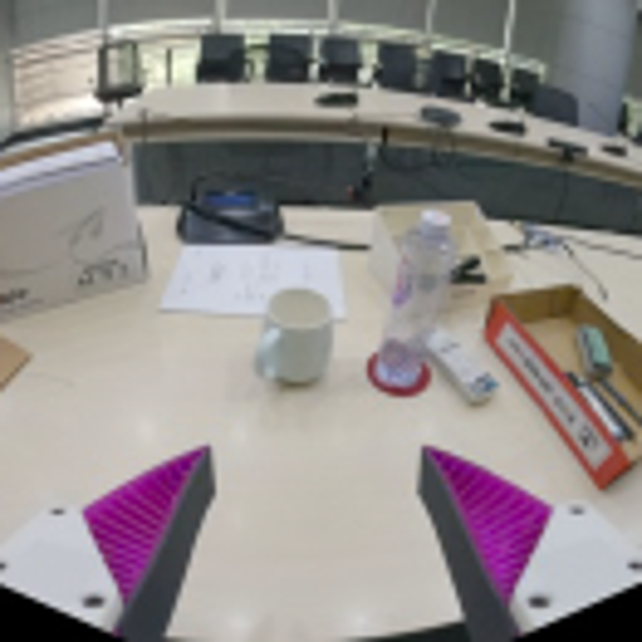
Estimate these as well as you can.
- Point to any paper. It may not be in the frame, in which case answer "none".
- (227, 281)
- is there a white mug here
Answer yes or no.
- Yes
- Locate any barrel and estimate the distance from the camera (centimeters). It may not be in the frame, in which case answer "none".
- none
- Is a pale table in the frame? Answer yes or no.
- Yes
